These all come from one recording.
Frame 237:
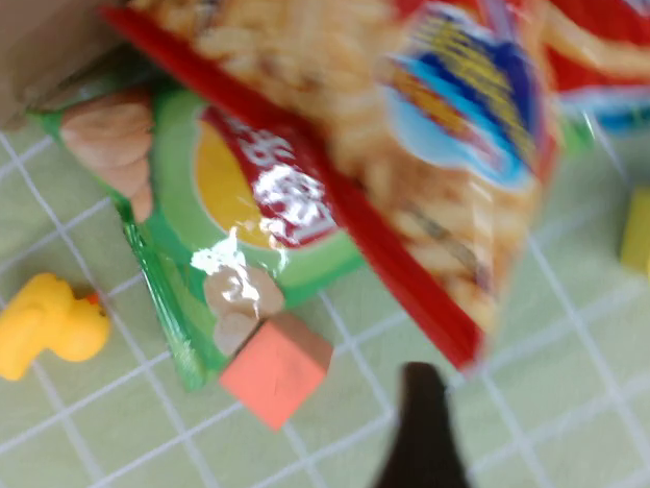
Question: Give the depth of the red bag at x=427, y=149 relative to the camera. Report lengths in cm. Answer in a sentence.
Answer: It's 17.2 cm away.

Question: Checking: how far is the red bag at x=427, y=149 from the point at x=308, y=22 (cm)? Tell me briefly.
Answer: Roughly 5.1 cm in a straight line.

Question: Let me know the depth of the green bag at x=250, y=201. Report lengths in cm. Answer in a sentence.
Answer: It's about 23.2 cm away.

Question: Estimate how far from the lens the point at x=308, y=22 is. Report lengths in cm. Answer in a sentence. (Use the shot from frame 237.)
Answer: The depth is 18.2 cm.

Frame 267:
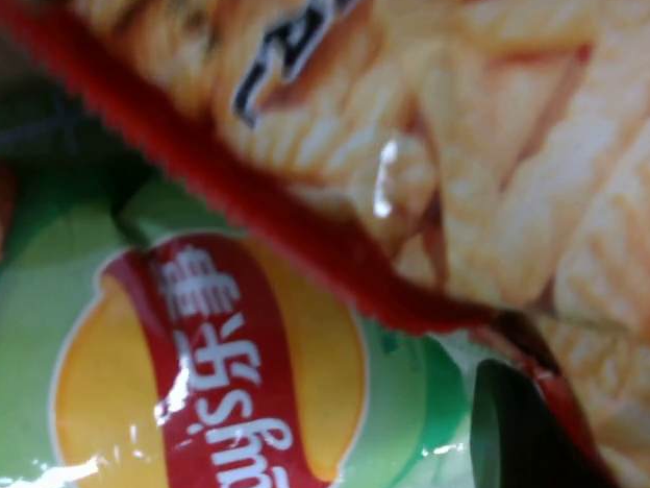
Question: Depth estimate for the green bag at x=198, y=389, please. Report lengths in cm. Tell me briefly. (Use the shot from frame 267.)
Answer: 13.0 cm from the camera.

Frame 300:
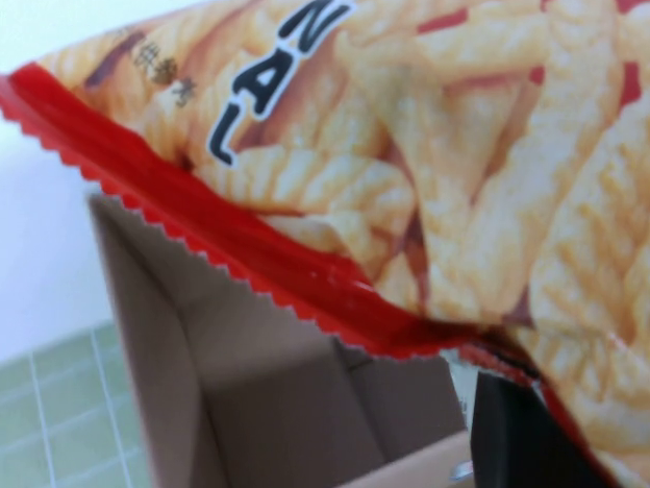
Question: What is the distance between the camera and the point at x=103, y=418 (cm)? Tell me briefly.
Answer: About 43.7 cm from the camera.

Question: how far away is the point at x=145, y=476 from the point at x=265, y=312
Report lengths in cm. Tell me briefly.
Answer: About 13.6 cm apart.

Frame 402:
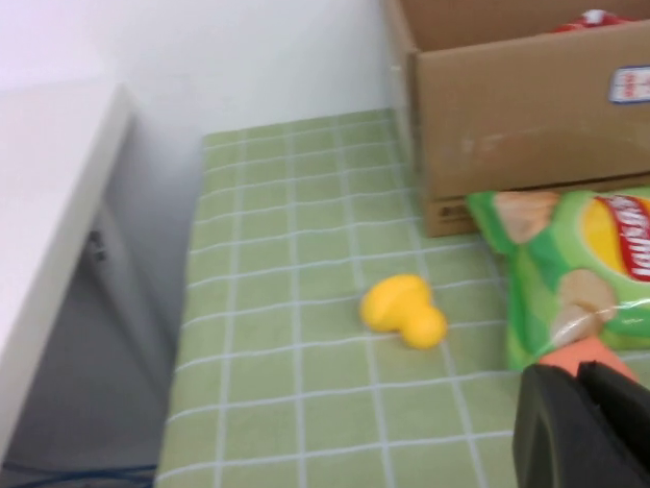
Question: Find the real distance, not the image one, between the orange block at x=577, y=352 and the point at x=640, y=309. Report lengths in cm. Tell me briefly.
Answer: Approximately 4.4 cm.

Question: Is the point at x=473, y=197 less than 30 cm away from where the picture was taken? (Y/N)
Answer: N.

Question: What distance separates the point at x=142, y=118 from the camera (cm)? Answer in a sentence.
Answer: The camera is 65.3 cm from the point at x=142, y=118.

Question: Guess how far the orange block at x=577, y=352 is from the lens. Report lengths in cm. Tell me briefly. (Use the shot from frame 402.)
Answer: 34.7 cm, roughly.

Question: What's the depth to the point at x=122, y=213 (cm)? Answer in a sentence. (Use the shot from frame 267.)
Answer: I'd estimate 13.5 cm.

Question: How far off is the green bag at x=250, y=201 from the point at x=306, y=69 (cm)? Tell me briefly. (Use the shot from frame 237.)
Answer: ~6.3 cm

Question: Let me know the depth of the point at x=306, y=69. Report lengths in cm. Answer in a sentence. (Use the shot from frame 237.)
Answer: It's roughly 18.5 cm from the lens.

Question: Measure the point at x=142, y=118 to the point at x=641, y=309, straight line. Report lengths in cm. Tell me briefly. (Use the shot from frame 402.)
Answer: roughly 50.0 cm

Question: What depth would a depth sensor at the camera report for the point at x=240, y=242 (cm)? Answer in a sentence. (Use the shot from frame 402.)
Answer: The depth is 51.9 cm.

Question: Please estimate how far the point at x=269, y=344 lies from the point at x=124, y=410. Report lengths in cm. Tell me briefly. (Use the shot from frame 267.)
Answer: Roughly 3.1 cm.

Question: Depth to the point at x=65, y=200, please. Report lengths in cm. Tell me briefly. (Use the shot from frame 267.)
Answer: 13.5 cm.

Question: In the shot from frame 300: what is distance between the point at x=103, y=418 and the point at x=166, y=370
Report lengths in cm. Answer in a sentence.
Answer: It's about 11.4 cm.

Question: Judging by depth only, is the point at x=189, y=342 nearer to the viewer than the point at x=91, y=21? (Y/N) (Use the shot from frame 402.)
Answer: Y.

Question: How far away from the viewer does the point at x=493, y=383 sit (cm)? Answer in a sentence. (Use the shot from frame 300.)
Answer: That's 10.0 cm.

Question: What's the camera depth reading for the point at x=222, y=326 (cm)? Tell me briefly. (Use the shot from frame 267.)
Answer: Roughly 13.0 cm.

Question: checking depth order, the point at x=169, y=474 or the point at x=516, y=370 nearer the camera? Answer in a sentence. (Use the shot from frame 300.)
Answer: The point at x=516, y=370 is nearer the lens.

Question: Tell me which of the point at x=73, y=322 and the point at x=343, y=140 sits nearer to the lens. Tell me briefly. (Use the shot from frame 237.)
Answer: Closer: the point at x=343, y=140

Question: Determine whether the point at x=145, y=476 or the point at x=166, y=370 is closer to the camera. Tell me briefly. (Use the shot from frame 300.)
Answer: Going with the point at x=166, y=370.

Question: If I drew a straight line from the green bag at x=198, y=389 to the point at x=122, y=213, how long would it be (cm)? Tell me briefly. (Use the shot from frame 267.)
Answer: Somewhere around 4.1 cm.

